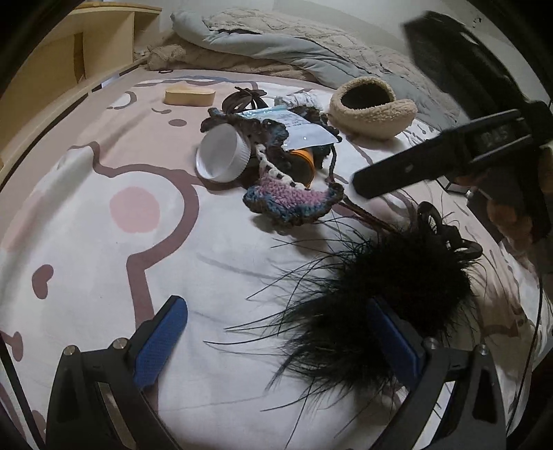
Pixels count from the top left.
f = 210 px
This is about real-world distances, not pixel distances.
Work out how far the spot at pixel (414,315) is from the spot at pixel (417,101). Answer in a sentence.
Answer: The distance is about 93.6 centimetres.
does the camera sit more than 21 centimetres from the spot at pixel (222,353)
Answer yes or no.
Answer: no
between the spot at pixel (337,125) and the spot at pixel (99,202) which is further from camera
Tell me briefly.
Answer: the spot at pixel (337,125)
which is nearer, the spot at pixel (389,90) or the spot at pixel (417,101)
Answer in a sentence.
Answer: The closer one is the spot at pixel (389,90).
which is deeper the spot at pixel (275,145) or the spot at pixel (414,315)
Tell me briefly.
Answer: The spot at pixel (275,145), I'd say.
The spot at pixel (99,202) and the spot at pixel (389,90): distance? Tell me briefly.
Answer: Somewhere around 46.1 centimetres.
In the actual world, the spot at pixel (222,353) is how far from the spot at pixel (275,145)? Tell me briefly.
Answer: Somewhere around 14.0 centimetres.
